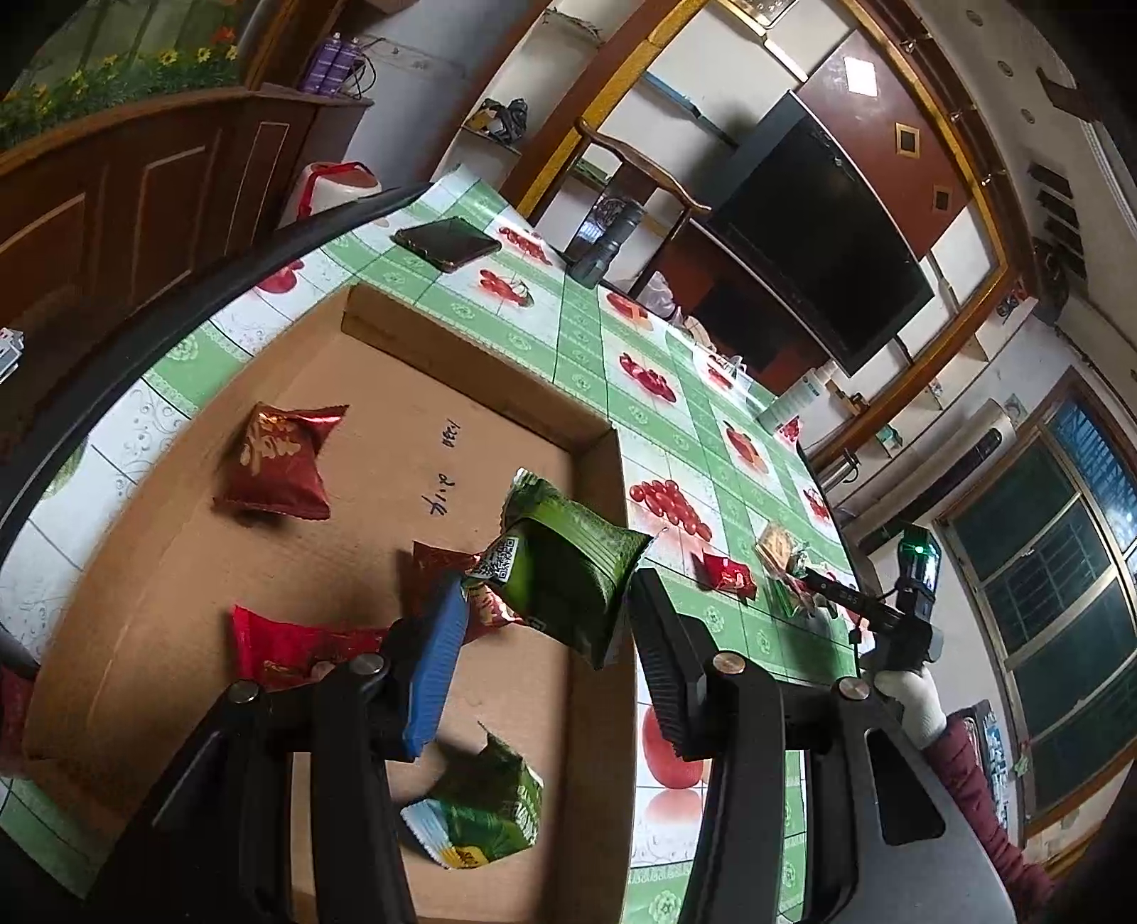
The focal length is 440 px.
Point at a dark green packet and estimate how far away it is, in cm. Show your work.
Position in the image: (569, 569)
Opposite edges: (499, 535), (622, 602)
Span in pixels = sqrt((622 - 499)^2 + (602 - 535)^2) = 140 px
Real span: about 3.9 cm
Depth = focal length * real span / span in pixels = 440 * 3.9 / 140 = 12.3 cm
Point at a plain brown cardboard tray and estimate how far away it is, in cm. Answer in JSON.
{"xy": [399, 399], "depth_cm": 25.2}
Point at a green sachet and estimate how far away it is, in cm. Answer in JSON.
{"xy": [484, 818], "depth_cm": 10.2}
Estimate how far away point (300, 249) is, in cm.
27.9
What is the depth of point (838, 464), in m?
2.144
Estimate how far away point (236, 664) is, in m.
0.117
